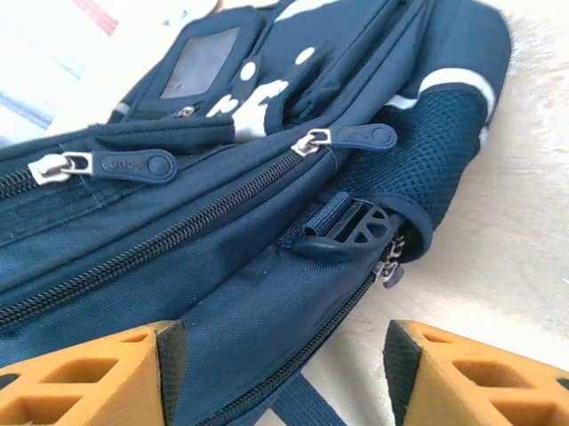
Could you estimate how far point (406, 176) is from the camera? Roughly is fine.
Estimated at 0.16 m.

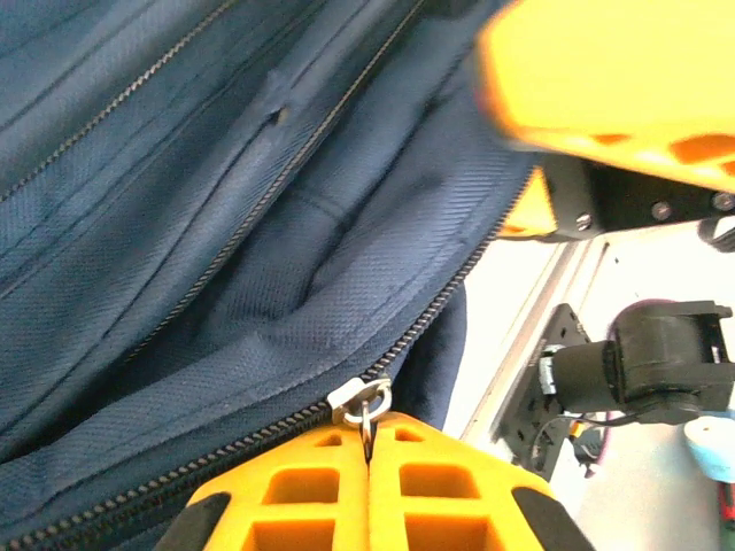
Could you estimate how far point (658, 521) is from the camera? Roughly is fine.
Estimated at 0.50 m.

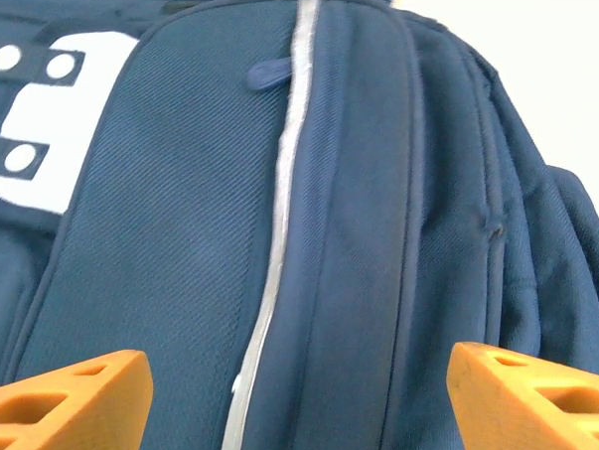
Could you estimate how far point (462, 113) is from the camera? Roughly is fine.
Estimated at 0.15 m.

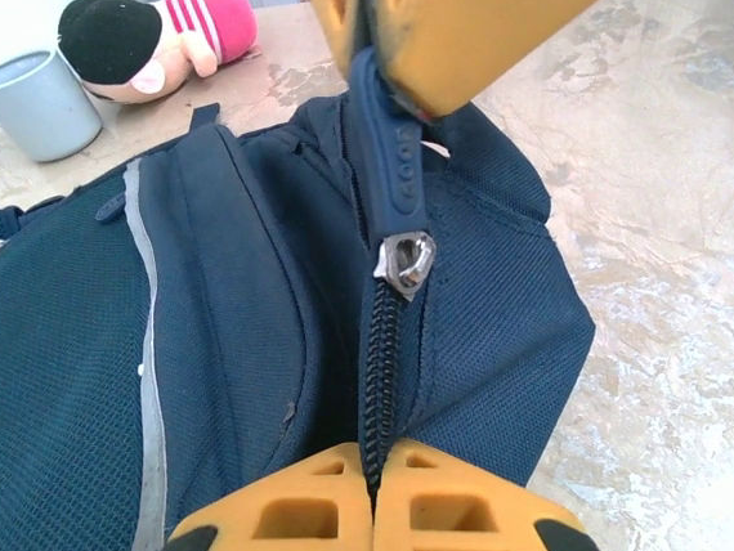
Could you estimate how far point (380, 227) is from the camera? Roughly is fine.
Estimated at 0.09 m.

